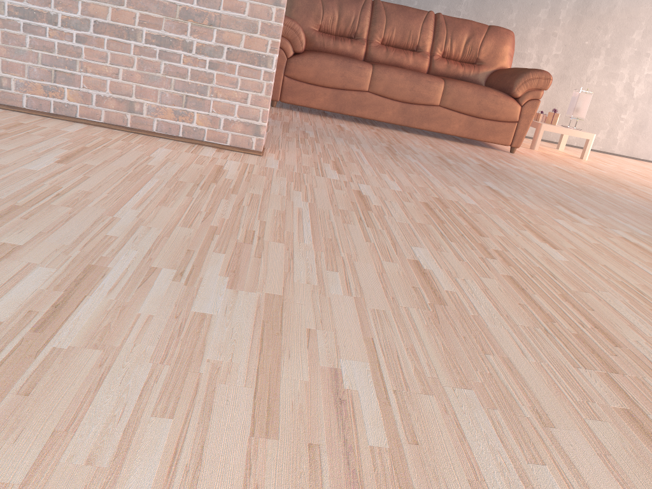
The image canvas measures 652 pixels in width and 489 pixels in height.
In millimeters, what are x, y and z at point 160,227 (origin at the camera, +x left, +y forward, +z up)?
(406, 1383, 41)

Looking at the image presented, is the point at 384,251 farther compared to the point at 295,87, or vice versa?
the point at 295,87

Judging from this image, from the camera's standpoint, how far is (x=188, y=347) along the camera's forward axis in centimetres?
90

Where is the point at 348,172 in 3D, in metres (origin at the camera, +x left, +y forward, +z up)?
(-0.10, 2.47, 0.31)

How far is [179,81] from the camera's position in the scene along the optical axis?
232 cm

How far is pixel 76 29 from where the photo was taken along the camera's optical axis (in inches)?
87.9

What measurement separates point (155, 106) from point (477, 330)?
1730 mm

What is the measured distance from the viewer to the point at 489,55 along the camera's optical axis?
4.88 metres

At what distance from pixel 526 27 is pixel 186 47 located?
463 centimetres

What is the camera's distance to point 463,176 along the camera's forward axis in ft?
9.74

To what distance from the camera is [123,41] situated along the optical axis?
2.26 meters

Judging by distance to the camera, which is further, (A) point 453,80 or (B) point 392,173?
(A) point 453,80

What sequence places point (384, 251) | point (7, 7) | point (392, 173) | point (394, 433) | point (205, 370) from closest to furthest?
point (394, 433) < point (205, 370) < point (384, 251) < point (7, 7) < point (392, 173)

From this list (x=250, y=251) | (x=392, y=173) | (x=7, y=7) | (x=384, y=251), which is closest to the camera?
(x=250, y=251)

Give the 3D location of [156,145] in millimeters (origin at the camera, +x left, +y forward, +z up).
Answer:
(671, 2240, 393)

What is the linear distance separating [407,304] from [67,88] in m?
1.80

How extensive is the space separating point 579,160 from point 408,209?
11.9ft

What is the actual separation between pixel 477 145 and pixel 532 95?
542 mm

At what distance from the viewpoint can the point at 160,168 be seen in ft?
6.29

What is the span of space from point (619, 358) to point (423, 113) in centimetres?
337

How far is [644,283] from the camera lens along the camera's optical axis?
5.75 ft

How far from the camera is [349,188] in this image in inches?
86.4
